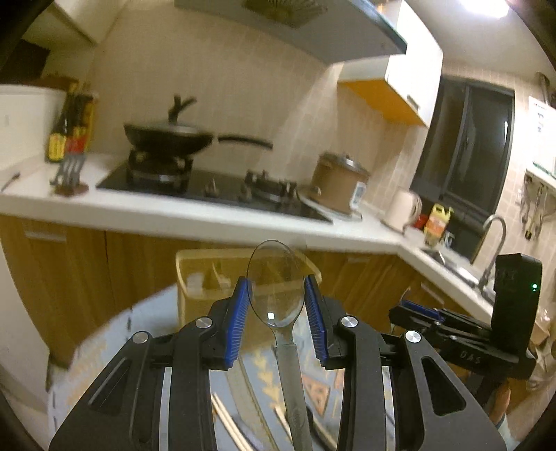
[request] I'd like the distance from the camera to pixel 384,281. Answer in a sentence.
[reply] Measured from the camera, pixel 384,281 is 90.2 centimeters away.
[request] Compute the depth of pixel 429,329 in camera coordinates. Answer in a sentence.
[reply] Measured from the camera, pixel 429,329 is 13.5 centimeters away.
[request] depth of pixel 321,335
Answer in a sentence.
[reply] From the lens, pixel 321,335 is about 7.5 centimeters away.
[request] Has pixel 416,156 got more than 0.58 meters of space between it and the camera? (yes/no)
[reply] yes
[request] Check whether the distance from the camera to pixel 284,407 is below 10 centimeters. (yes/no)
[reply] no
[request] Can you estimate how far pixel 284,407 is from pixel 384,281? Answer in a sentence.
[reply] From pixel 384,281 to pixel 284,407 it is 84.4 centimeters.
